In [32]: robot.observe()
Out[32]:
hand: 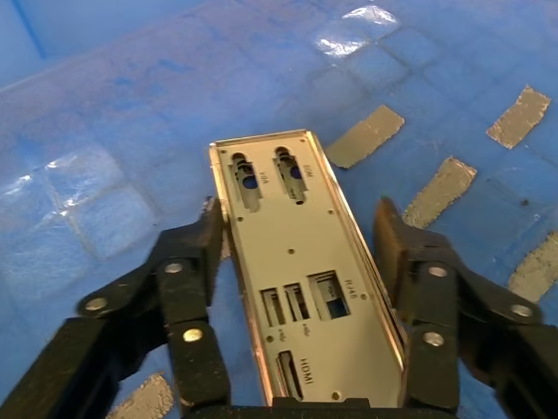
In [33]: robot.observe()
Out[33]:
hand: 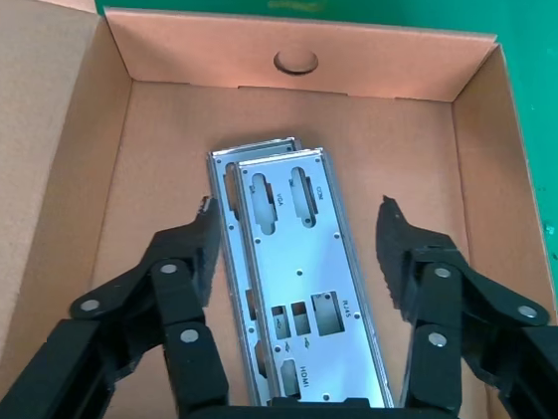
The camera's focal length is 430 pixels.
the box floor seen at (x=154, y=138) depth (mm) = 266
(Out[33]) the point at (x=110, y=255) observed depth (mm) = 243
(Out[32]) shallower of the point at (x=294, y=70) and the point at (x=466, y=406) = point at (x=466, y=406)
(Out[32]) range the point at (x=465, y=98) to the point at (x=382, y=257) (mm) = 113
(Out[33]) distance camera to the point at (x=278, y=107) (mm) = 278
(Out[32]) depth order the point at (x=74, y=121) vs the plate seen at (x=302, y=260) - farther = point at (x=74, y=121)
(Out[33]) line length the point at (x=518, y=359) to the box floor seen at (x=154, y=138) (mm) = 225
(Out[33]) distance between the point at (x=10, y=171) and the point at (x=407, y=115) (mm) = 229
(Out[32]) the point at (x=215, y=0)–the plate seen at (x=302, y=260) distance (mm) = 187
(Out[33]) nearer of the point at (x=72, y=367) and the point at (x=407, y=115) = point at (x=72, y=367)
